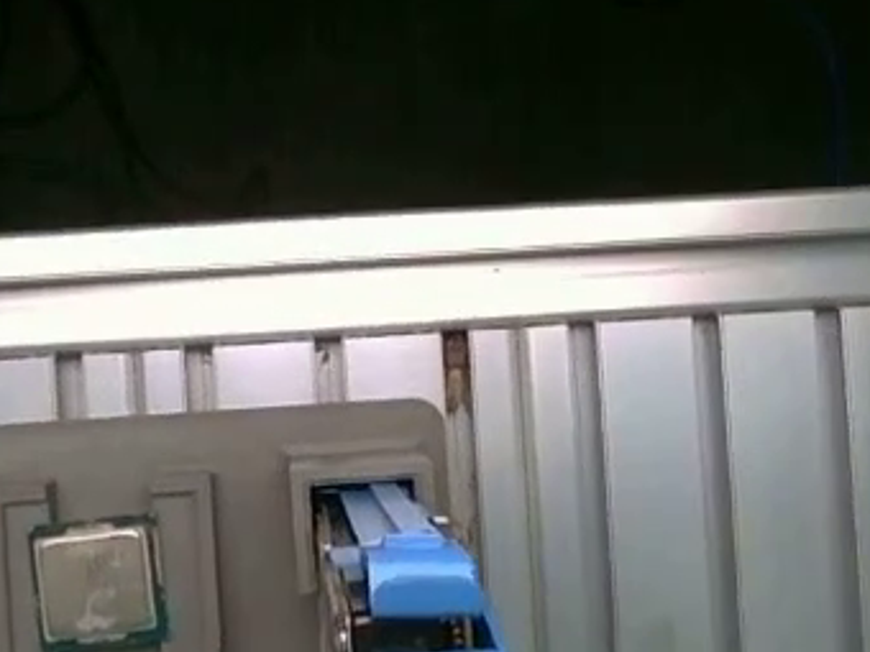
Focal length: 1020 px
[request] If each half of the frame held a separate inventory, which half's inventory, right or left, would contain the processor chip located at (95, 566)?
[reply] left
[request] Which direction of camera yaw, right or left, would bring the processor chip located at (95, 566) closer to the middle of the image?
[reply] left
